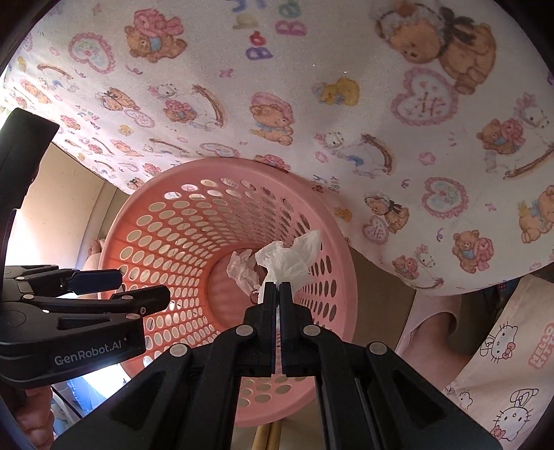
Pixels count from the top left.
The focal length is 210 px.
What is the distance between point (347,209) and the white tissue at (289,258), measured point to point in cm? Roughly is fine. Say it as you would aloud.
Eight centimetres
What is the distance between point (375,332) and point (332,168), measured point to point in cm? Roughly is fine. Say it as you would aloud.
Thirty-three centimetres
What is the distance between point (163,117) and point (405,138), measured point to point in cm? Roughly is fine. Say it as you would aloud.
Fourteen centimetres
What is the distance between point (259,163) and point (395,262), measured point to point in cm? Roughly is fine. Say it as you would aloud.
Fourteen centimetres
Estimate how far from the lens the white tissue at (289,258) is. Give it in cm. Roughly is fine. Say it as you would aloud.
Fourteen centimetres
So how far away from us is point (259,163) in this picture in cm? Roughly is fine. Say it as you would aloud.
Seventeen centimetres
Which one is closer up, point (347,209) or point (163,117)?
Point (163,117)
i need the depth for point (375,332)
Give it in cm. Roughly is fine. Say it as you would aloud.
Thirty-two centimetres
